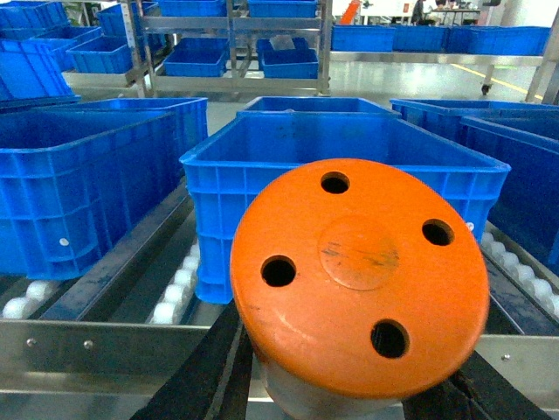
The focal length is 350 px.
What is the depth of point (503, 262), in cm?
52.8
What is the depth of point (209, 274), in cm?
38.8
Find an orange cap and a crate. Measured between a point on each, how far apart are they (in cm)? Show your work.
Orange cap: pixel (360, 276), depth ≈ 6.1 cm
Crate: pixel (231, 165), depth ≈ 32.6 cm
Offset in the image plane ≈ 8.6 cm
Depth offset = 32.6 - 6.1 = 26.5 cm
Distance = √(offset in the image plane² + depth offset²) = √(8.6² + 26.5²) = 27.9 cm
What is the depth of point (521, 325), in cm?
35.5
